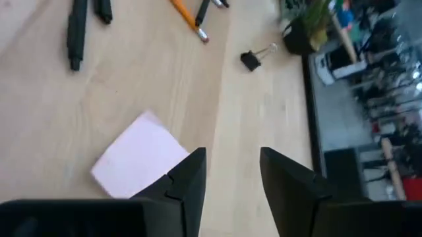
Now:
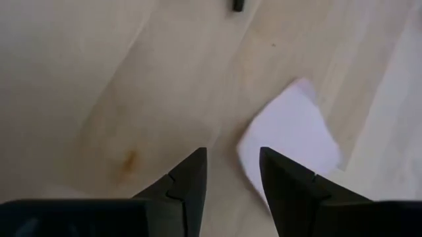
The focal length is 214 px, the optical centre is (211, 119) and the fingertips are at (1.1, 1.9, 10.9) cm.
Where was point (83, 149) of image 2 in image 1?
out of view
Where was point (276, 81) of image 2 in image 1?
[124, 116]
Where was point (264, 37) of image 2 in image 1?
[105, 86]
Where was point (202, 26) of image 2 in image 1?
[45, 84]
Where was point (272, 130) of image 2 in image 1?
[127, 153]
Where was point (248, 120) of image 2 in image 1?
[102, 150]
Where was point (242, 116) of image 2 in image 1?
[96, 147]
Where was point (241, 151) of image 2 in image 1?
[96, 172]
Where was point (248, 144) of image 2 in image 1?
[105, 168]
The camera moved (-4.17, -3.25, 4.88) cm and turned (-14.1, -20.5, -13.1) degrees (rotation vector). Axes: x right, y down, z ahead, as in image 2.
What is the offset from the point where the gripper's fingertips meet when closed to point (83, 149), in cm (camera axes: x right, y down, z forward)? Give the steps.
In image 1: out of view, so can't triangulate
Estimated depth ~ 9.1 cm
Right of the camera = (x - centre x) * depth / focal length = (83 - 211) * 9.1 / 214 = -5.4 cm
Down from the camera = (y - centre y) * depth / focal length = (149 - 119) * 9.1 / 214 = 1.3 cm
Offset = (right, down, depth) - fingertips = (-5.4, 1.3, 9.1) - (1.1, 1.9, 10.9) = (-6.5, -0.6, -1.8) cm
Between the fingers? no
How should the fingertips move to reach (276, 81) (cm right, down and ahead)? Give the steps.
In image 1: (124, 116)
Lens distortion: small
Corrected for the turn = (124, 116) rotated by (14.1, 20.5, 13.1) degrees = (212, 53)
Shift in x = 212 - 276 = -64 px
Pixels from centre = 212 - 211 = 1 px
Depth = (focal length * move right - pixels from centre * move ahead) / shift = (214 * (-4.17) - 1 * 4.88) / (-64) = (-892.38 - 4.88) / (-64) = -897.26 / (-64) = 14.0 cm
Right of the camera = (x - centre x) * depth / focal length = (276 - 211) * 14.0 / 214 = 4.3 cm
Down from the camera = (y - centre y) * depth / focal length = (81 - 119) * 14.0 / 214 = -2.5 cm
Offset = (right, down, depth) - fingertips = (4.3, -2.5, 14.0) - (1.1, 1.9, 10.9) = (3.2, -4.4, 3.1) cm
Between the fingers? no
